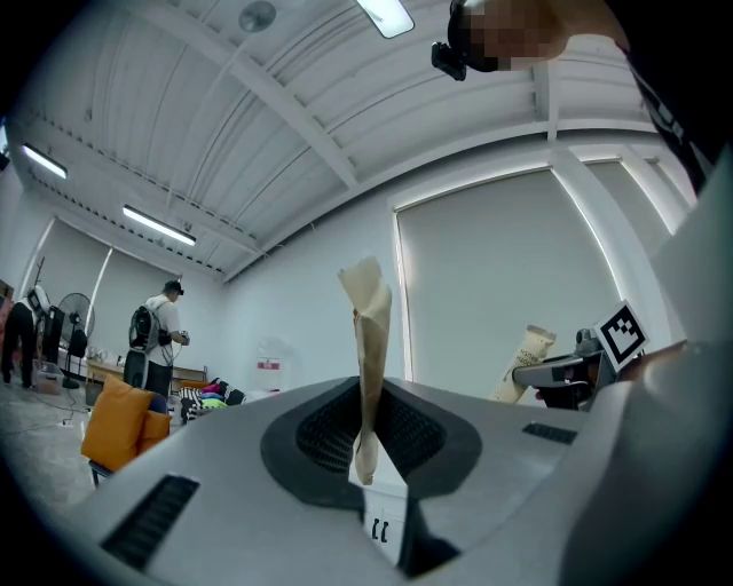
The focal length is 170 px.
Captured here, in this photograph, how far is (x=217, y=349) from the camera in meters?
2.91

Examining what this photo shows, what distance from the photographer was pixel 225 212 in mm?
1934

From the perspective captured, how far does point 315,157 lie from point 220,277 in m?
3.86

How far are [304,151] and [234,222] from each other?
1631 mm

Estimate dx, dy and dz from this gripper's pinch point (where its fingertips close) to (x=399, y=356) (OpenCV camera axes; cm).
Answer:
(20.0, 34.7, 93.4)

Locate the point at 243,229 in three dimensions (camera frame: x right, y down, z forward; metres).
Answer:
(-1.941, -1.013, 2.314)

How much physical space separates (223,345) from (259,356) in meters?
2.23

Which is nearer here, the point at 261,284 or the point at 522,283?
the point at 522,283

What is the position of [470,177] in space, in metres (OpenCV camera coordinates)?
(0.978, -1.088, 1.306)

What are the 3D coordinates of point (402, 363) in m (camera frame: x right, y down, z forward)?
(0.241, 0.464, 1.083)

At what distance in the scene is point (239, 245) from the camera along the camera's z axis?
233.9 cm

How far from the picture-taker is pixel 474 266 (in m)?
1.17

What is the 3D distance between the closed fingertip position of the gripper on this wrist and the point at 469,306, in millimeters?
1226

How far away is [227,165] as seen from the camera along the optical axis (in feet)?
4.33

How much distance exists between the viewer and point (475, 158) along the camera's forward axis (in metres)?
1.21

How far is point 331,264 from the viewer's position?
169.0 cm

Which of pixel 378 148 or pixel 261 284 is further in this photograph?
pixel 261 284

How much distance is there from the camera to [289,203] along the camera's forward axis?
196.1 cm

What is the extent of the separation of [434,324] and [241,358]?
8.675ft

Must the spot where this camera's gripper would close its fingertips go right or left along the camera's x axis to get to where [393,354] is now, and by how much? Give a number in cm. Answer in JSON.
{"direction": "right", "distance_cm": 16.6}

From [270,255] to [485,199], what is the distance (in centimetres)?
297.2

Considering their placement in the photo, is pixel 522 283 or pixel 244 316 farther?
pixel 244 316

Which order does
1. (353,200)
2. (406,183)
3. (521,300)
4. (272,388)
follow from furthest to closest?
(353,200), (406,183), (272,388), (521,300)

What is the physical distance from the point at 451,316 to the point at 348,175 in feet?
5.08

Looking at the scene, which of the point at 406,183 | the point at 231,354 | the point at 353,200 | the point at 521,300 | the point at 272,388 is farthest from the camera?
the point at 231,354

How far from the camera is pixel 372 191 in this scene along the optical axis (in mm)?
1783

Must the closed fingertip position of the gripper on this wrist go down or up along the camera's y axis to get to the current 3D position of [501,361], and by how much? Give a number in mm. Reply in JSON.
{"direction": "down", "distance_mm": 378}
